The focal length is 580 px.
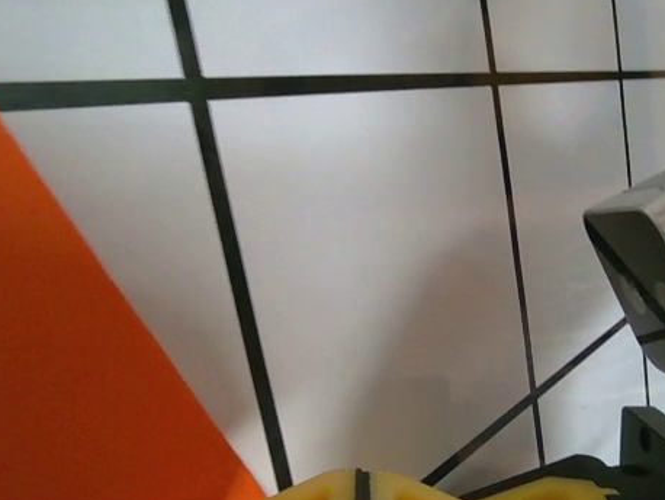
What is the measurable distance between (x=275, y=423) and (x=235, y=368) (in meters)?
0.015

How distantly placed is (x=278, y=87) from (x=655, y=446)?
0.404ft

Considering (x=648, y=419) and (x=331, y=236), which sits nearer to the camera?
(x=331, y=236)

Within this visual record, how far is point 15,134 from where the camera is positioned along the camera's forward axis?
0.085 m

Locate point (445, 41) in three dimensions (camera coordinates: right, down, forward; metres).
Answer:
(0.030, -0.055, 0.155)

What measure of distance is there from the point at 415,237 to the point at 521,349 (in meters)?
0.062

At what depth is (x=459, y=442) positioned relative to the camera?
0.155 meters

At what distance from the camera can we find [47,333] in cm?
8.3

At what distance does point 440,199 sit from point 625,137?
0.133 meters

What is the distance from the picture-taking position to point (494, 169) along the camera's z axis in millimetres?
170

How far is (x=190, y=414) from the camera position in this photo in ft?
0.324

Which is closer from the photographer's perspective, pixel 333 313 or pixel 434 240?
pixel 333 313

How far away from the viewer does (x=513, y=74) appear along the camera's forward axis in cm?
17.8

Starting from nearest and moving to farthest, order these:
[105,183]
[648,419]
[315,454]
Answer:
[105,183], [315,454], [648,419]

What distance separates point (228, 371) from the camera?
0.349 feet

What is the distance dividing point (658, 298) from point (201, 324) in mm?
92

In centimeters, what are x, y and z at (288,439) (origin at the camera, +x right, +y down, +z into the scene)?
(-0.9, 3.9, 11.5)

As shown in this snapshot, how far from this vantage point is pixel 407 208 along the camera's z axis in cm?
14.2

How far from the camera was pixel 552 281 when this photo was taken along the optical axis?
193mm

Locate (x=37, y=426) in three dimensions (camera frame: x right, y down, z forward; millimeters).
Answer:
(-42, 25, 82)

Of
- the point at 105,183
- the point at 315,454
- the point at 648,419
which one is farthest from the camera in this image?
the point at 648,419

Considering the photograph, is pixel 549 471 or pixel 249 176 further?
pixel 549 471
